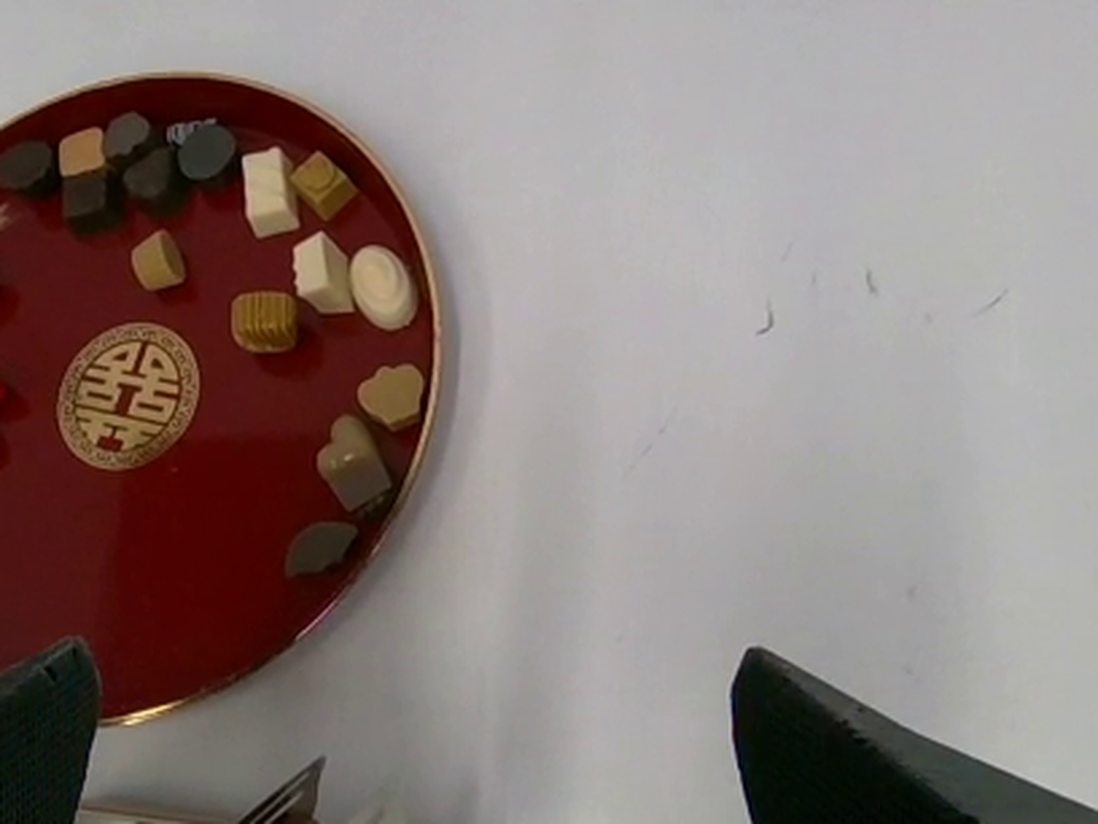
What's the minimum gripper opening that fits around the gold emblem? 0.069 m
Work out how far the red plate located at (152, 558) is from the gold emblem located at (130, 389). 0.082 m
